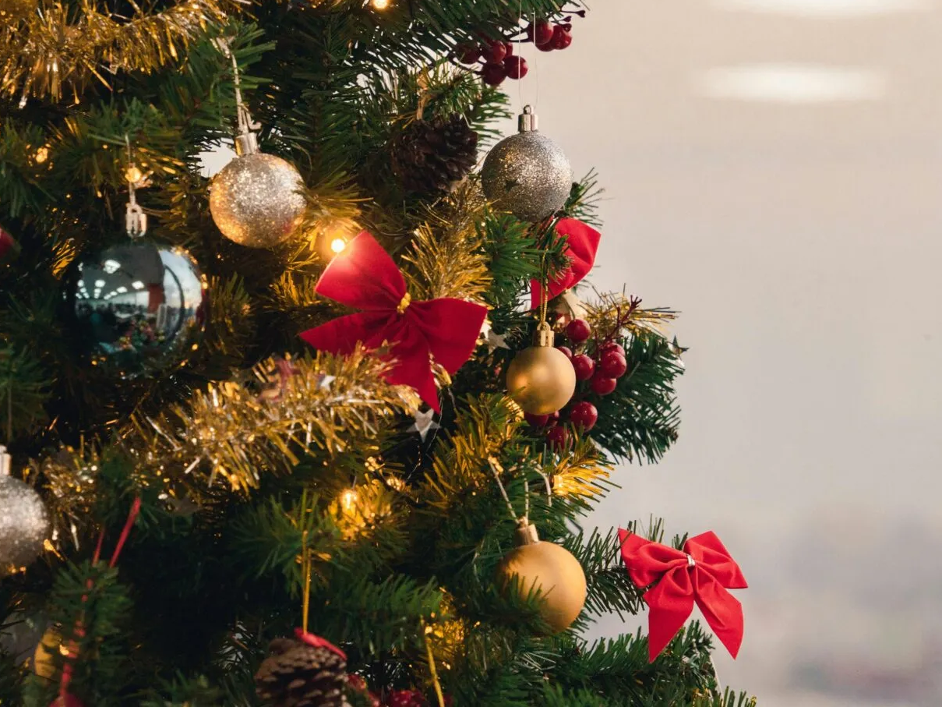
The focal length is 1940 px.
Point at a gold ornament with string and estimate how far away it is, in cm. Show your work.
Position in the image: (253, 185)
Opposite edges: (225, 41), (266, 247)
Size in pixels = √((266 - 225)² + (247 - 41)²) = 210 px
Real size ≈ 10.5 cm
Distance from the camera = focal length × real size / size in pixels = 1940 × 10.5 / 210 = 97.0 cm
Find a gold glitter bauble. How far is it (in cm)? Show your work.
Position in the image: (546, 576)
Opposite edges: (516, 523), (576, 615)
Size in pixels = √((576 - 516)² + (615 - 523)²) = 110 px
Real size ≈ 5.9 cm
Distance from the camera = focal length × real size / size in pixels = 1940 × 5.9 / 110 = 104.1 cm
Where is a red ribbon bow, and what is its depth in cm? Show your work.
Position in the image: (393, 319)
Opposite edges: (322, 272), (462, 362)
Size in pixels = √((462 - 322)² + (362 - 272)²) = 166 px
Real size ≈ 8.6 cm
Distance from the camera = focal length × real size / size in pixels = 1940 × 8.6 / 166 = 100.5 cm
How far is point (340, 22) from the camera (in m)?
1.091
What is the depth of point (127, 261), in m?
0.939
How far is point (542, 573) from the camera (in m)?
1.038
